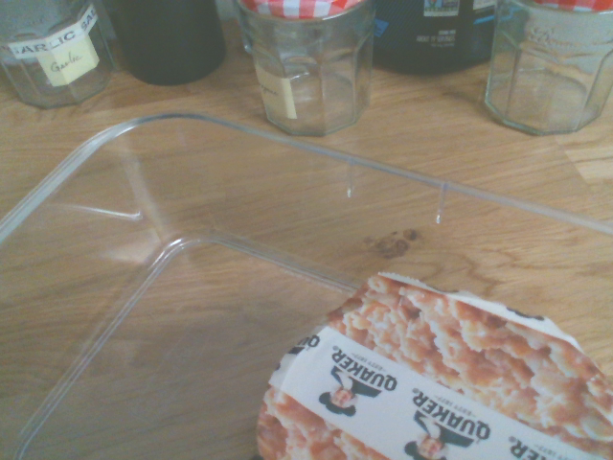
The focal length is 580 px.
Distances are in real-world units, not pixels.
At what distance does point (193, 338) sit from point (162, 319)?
0.80 inches

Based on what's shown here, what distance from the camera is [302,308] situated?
0.937 ft

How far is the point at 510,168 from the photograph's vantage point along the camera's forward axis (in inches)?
13.26

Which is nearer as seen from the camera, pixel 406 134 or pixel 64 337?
pixel 64 337

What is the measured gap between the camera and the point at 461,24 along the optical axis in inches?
14.06

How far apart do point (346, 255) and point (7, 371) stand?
0.171 meters

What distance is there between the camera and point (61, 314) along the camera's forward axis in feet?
0.943

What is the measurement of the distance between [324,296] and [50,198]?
0.132m

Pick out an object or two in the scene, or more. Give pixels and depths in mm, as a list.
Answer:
- jar labelled garlic (56,52): 369 mm

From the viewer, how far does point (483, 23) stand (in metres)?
0.358

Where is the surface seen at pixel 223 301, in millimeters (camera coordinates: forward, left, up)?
(292, 42, -39)

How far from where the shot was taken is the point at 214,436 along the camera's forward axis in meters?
0.250

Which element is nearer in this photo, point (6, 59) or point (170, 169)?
point (170, 169)

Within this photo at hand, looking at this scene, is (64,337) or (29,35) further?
(29,35)

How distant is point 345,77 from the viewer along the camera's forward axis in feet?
1.103

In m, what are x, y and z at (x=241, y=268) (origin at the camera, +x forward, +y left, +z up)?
(0.304, 0.035, -0.023)

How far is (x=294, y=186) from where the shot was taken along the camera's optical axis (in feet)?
0.957

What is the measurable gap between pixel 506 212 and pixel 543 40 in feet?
0.312
